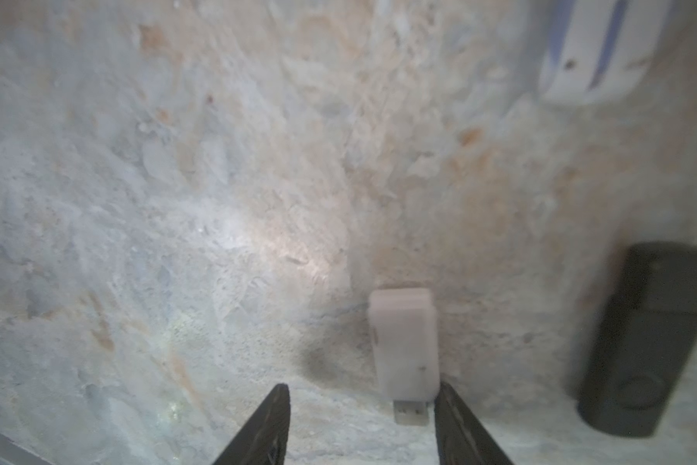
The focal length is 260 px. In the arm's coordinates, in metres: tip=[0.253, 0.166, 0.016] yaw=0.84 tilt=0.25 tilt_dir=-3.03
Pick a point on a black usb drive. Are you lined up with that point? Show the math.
Black usb drive: pixel (643, 334)
Spot straight below the gripper: (365, 382)
Offset right in the picture ≈ 0.076 m
Offset up in the picture ≈ 0.036 m
Picture right, in the arm's axes = (cos(yaw), sin(yaw)) = (cos(0.84), sin(0.84)) = (0.667, 0.745)
Picture up, in the arm's axes = (-sin(yaw), cos(yaw)) = (-0.745, 0.667)
Move = offset right · picture right + offset up · picture up = 0.076 · (0.667, 0.745) + 0.036 · (-0.745, 0.667) = (0.024, 0.081) m
Target = tip + move = (0.253, 0.166) + (0.024, 0.081) = (0.277, 0.247) m
Length of the move = √(0.024² + 0.081²) = 0.084 m
Lined up (within 0.02 m)? 0.084 ≥ 0.02, so no
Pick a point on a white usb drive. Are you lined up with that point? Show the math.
White usb drive: pixel (403, 341)
Spot straight below the gripper: (365, 382)
Offset right in the picture ≈ 0.013 m
Offset up in the picture ≈ 0.024 m
Picture right, in the arm's axes = (cos(yaw), sin(yaw)) = (cos(0.84), sin(0.84)) = (0.667, 0.745)
Picture up, in the arm's axes = (-sin(yaw), cos(yaw)) = (-0.745, 0.667)
Move = offset right · picture right + offset up · picture up = 0.013 · (0.667, 0.745) + 0.024 · (-0.745, 0.667) = (-0.009, 0.026) m
Target = tip + move = (0.253, 0.166) + (-0.009, 0.026) = (0.244, 0.192) m
Length of the move = √((-0.009)² + 0.026²) = 0.028 m
Lined up (within 0.02 m)? 0.028 ≥ 0.02, so no
